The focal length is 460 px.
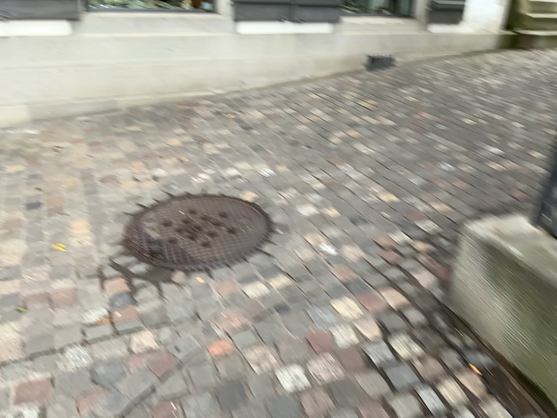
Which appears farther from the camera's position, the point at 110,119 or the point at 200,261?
the point at 110,119

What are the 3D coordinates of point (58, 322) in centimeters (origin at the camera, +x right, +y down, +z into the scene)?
(-82, 43, 177)

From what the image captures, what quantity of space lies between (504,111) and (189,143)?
2.73 metres

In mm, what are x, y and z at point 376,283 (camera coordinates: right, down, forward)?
(449, 323, 2035)

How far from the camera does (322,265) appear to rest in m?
2.14

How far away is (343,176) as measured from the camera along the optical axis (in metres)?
2.94

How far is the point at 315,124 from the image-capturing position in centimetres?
377

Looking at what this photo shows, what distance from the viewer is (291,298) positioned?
193 cm

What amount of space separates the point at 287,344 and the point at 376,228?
943 millimetres

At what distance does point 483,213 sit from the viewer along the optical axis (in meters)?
2.50

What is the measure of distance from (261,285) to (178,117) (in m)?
2.32

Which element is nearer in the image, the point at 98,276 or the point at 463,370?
the point at 463,370

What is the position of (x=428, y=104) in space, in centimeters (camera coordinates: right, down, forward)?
(142, -96, 427)

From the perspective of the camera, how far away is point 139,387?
1528 millimetres

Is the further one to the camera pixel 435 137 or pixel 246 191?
pixel 435 137

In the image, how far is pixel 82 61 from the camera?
150 inches

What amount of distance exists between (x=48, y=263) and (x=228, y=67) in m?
2.91

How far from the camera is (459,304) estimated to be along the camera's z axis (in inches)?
73.3

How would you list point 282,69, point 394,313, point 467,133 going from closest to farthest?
point 394,313, point 467,133, point 282,69

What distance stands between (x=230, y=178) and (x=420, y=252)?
1257mm

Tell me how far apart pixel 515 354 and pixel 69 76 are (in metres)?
3.69

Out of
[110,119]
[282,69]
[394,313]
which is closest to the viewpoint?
[394,313]

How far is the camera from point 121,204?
2604 mm
